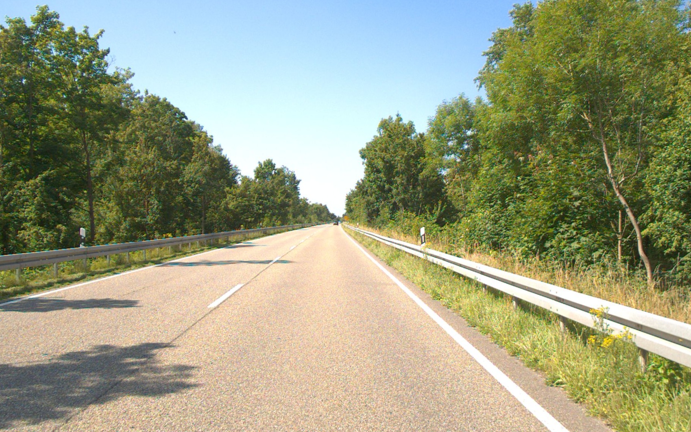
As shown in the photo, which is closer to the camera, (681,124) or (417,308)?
(417,308)

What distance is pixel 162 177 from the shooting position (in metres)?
41.7

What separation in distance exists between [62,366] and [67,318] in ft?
12.1

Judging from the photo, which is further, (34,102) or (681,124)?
(34,102)

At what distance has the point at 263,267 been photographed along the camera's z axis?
21.5 m

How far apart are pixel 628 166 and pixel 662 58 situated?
240 cm

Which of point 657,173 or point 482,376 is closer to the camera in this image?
point 482,376

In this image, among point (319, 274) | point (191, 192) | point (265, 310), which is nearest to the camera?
point (265, 310)

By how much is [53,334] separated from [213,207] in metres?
59.9

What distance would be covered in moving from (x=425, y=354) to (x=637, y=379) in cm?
270

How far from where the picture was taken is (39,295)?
43.8ft

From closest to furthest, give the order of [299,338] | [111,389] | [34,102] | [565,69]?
[111,389]
[299,338]
[565,69]
[34,102]

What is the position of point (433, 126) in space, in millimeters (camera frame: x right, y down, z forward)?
(4652, -4513, 34874)

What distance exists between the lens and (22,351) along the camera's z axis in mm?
7686

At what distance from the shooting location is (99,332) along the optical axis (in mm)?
9141

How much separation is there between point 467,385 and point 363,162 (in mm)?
70538

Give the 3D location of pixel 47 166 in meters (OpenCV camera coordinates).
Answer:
(-15.38, -2.44, 33.87)

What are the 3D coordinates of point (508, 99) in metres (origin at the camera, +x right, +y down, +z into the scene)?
(4.46, -3.03, 17.95)

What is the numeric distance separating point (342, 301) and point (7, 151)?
21.9 m

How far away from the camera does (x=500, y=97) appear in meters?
20.2

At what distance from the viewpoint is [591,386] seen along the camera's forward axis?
570cm

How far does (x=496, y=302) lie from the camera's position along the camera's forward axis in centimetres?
1068

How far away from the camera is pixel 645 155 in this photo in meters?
15.2
